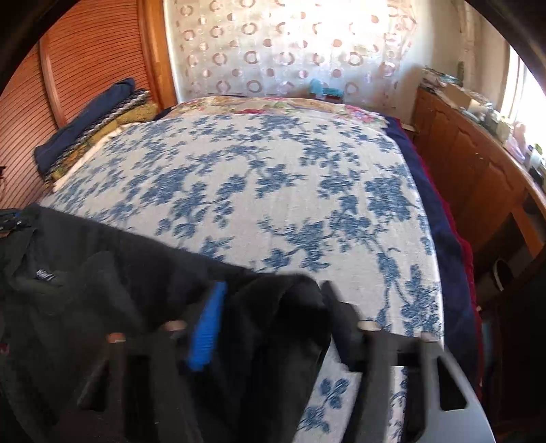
Has the spot at column 393, row 120 got more than 0.5 metres of space between it and the camera? (Y/N)

Y

Compared with the spot at column 296, row 71, is the spot at column 317, row 123 farther from the camera? (Y/N)

N

Which of these is closer to the viewer: the spot at column 140, row 92 or the spot at column 374, row 72?

spot at column 140, row 92

Is the gap between the camera and the spot at column 328, row 83 smaller than 0.7 metres? (Y/N)

N

How far into the scene is the spot at column 361, row 91, counting from the camera in m?

1.52

